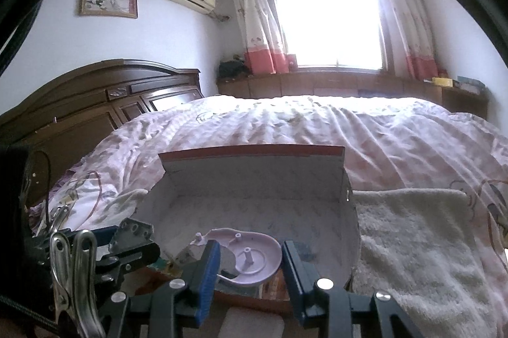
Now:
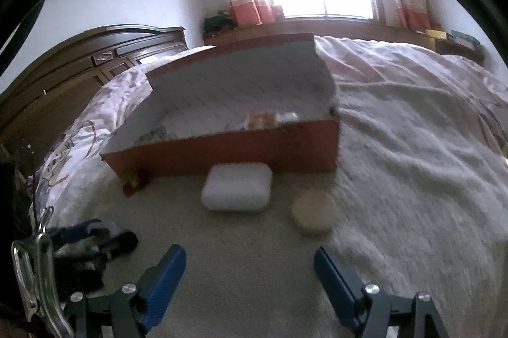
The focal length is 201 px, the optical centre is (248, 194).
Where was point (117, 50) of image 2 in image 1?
[132, 86]
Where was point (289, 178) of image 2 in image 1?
[298, 325]
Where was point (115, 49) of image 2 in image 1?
[130, 85]
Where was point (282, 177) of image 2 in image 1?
[293, 325]
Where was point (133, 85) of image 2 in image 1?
[143, 137]
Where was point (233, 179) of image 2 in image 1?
[249, 331]
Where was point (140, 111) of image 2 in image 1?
[149, 201]
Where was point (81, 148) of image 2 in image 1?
[86, 203]
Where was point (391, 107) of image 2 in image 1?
[406, 227]
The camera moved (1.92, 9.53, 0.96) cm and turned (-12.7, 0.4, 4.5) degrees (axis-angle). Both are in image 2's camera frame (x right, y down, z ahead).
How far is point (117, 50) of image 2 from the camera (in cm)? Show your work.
In image 1: (132, 86)
Lens distortion: too large to triangulate
Depth by eye ≈ 87.5 cm
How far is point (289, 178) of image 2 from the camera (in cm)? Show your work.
In image 1: (298, 325)
Lens distortion: too large to triangulate
Depth by eye ≈ 16.6 cm
